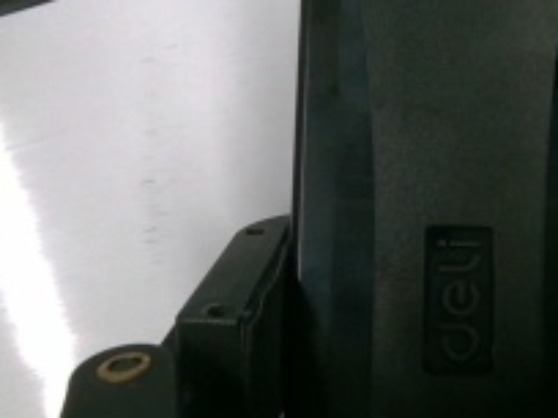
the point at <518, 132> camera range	2.9 inches
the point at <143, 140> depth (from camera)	4.7 inches
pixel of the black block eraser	<460, 135>
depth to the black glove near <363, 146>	Black glove not visible
